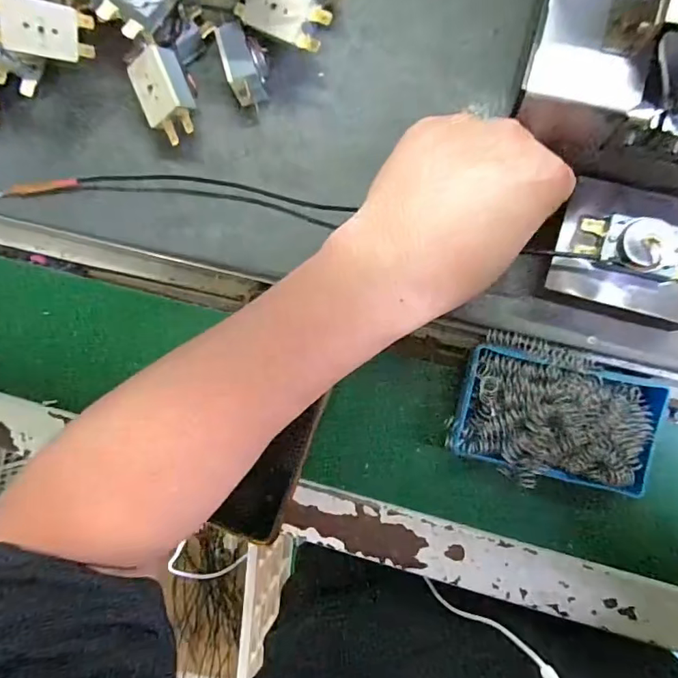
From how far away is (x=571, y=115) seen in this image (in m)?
0.25

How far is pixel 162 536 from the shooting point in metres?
0.23

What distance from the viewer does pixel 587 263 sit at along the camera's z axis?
273mm

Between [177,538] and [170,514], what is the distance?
1.7 centimetres

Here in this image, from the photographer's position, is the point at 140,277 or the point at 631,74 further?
the point at 140,277

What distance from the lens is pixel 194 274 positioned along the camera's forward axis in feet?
1.19

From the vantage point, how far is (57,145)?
0.35 metres

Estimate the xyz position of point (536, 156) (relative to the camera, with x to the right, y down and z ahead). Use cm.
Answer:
(8.4, -7.8, 21.3)

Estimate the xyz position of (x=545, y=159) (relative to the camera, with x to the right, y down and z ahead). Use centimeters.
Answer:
(8.8, -7.6, 21.3)

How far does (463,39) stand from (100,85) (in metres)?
0.24

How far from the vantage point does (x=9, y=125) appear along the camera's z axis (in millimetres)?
353

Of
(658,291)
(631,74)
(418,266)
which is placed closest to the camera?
(418,266)

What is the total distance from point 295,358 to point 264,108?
0.20 meters

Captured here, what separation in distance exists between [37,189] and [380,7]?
10.09 inches

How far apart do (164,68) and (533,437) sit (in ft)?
1.02

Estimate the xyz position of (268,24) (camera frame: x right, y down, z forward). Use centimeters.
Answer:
(-4.1, -18.2, 29.6)

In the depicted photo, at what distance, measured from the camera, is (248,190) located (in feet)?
1.06

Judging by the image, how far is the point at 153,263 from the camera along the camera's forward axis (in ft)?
1.19

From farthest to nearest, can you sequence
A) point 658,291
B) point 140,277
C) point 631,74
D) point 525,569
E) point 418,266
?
point 140,277 > point 525,569 > point 658,291 > point 631,74 > point 418,266

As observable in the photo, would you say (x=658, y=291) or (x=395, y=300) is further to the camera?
(x=658, y=291)

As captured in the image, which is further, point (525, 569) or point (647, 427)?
point (525, 569)

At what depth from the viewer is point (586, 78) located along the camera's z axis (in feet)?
0.76

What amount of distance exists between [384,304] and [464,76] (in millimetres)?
193
